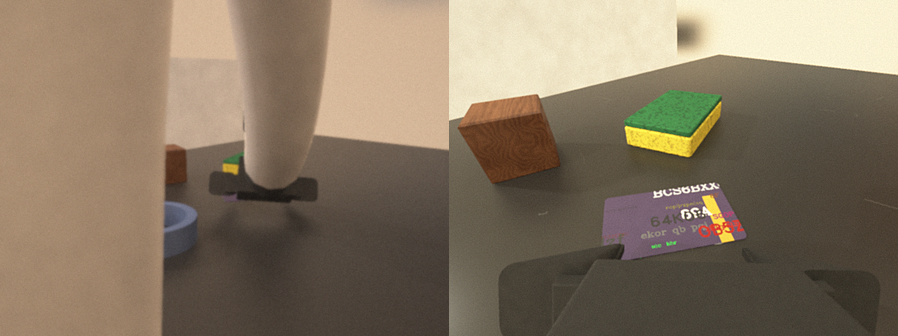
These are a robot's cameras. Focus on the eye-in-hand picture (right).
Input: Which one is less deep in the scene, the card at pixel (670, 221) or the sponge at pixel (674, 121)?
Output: The card, by the look of it.
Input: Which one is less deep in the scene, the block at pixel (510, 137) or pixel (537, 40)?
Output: The block at pixel (510, 137), by the look of it.
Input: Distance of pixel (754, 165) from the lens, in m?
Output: It's about 0.198 meters away.
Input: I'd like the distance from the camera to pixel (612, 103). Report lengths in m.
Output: The camera is 0.341 meters from pixel (612, 103).
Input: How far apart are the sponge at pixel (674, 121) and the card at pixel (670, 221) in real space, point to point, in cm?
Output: It comes to 10.0 centimeters.
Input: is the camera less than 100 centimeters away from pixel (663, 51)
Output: Yep.
